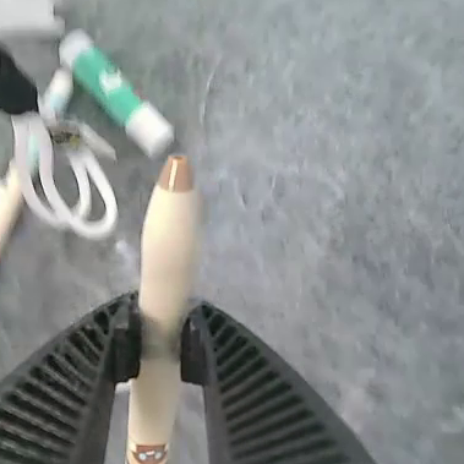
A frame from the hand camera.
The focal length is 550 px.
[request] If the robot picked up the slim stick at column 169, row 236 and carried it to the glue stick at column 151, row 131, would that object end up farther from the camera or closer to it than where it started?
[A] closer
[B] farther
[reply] B
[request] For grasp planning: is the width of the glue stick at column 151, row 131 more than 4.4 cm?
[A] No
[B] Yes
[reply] A
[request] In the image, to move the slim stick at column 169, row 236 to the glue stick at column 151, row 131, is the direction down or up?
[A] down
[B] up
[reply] B
